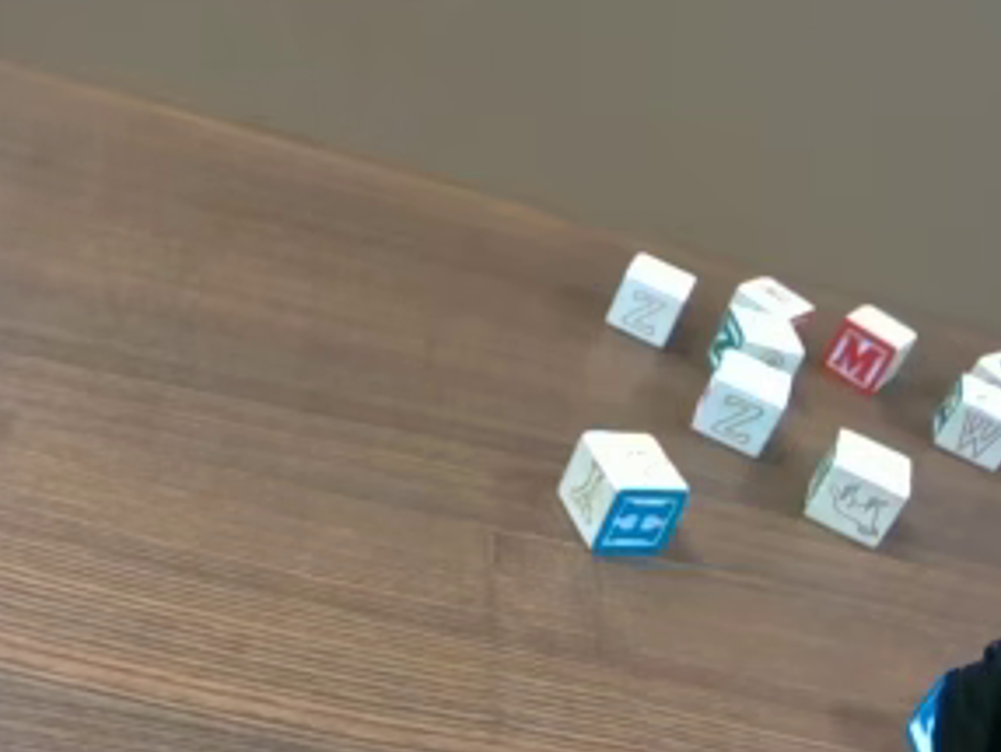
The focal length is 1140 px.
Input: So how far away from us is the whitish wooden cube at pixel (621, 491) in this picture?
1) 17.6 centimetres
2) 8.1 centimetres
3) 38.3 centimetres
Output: 3
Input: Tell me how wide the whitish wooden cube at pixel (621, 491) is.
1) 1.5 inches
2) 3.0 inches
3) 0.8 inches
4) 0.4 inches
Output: 1
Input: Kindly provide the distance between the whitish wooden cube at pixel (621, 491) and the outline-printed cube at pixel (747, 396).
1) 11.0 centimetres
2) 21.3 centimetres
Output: 1
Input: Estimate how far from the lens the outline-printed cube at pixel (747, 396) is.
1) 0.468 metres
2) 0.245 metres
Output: 1
